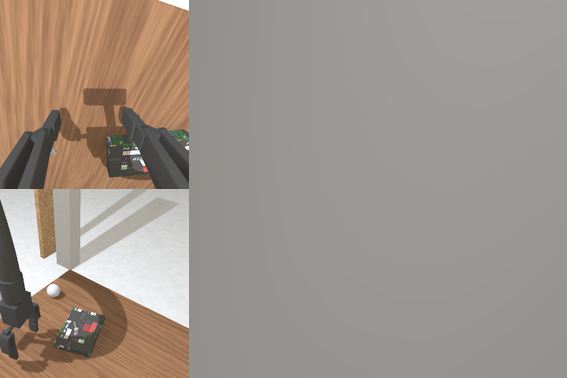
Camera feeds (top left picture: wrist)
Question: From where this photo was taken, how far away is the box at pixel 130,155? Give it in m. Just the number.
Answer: 0.193

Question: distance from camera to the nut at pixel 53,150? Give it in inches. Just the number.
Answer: 7.5

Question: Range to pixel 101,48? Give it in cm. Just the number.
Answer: 12.7

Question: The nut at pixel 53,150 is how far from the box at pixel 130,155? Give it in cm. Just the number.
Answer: 14.6

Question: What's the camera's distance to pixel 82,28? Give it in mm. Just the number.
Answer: 115

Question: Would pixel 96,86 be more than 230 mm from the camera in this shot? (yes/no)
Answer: No.

